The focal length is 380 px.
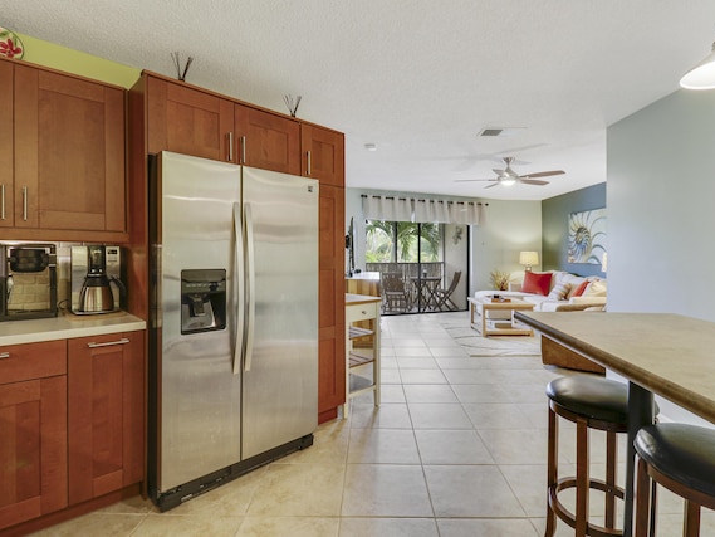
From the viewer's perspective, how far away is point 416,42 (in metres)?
2.14

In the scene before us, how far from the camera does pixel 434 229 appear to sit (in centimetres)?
802

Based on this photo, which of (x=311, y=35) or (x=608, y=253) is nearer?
(x=311, y=35)

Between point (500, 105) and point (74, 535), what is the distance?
3.70 m

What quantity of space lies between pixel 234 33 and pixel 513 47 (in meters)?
1.57

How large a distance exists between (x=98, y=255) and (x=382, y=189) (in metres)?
5.56

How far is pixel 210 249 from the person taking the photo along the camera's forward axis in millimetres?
1972

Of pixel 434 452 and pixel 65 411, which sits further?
pixel 434 452

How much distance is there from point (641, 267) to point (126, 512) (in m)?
3.93

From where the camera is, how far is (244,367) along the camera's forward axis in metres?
2.09

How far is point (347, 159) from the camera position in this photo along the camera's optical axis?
486 centimetres

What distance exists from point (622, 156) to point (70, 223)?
13.6 feet

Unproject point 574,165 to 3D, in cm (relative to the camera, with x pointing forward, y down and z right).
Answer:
(504, -140, 295)

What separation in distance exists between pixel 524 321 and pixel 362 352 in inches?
124

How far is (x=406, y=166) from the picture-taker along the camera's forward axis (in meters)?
5.23

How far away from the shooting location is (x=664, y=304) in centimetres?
289

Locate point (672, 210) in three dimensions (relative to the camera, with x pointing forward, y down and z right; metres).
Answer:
(2.80, -0.44, 2.41)

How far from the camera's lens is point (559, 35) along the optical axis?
2.05 meters

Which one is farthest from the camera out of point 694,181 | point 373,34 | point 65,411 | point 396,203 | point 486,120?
point 396,203

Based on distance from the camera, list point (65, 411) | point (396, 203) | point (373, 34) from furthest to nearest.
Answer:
point (396, 203) > point (373, 34) > point (65, 411)

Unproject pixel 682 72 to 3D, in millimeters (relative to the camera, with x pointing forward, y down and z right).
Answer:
(2432, -1298, 2157)

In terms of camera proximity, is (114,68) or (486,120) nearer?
(114,68)

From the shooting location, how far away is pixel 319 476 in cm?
215
